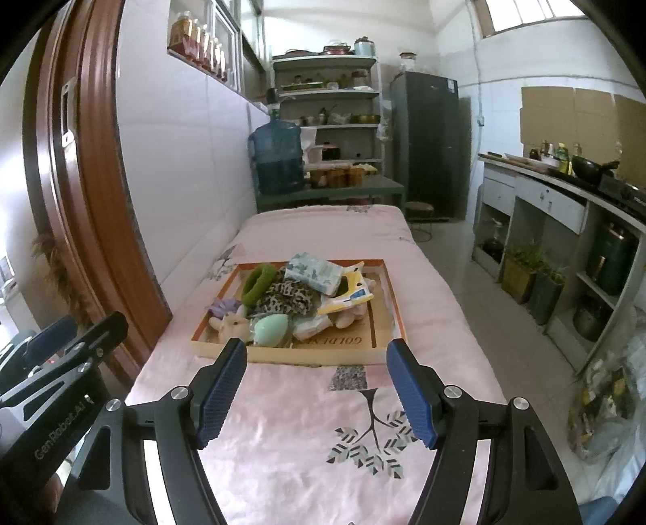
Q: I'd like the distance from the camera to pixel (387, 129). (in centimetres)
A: Roughly 202.0 centimetres.
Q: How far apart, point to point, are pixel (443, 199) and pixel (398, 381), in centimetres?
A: Roughly 253.8 centimetres.
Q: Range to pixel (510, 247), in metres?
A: Roughly 1.137 metres.
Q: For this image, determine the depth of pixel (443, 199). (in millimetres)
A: Roughly 2178 millimetres.
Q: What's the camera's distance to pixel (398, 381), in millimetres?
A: Roughly 96 millimetres.
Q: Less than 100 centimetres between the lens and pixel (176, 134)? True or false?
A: True.
